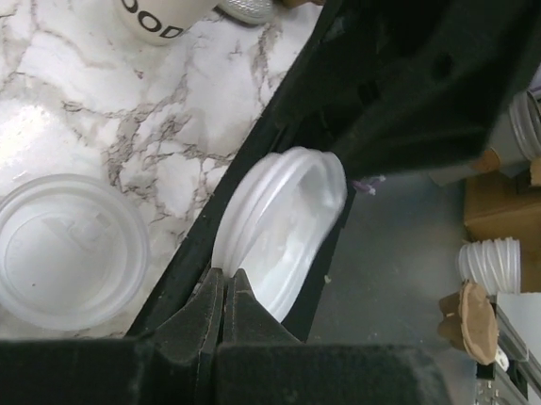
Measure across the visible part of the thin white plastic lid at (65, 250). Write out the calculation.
Physical size ≈ 9.0 cm
Opposite edges: (36, 324), (94, 179)
Size in the image = sqrt((94 - 36)^2 + (324 - 179)^2) = 156 px
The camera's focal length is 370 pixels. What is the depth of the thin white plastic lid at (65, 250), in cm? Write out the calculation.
Depth = focal length * physical size / size in the image = 370 * 9.0 / 156 = 21.3 cm
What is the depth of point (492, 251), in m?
0.590
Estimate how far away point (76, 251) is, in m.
0.229
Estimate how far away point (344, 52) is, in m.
0.185
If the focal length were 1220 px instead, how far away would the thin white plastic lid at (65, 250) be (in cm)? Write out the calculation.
Depth = focal length * physical size / size in the image = 1220 * 9.0 / 156 = 70.4 cm
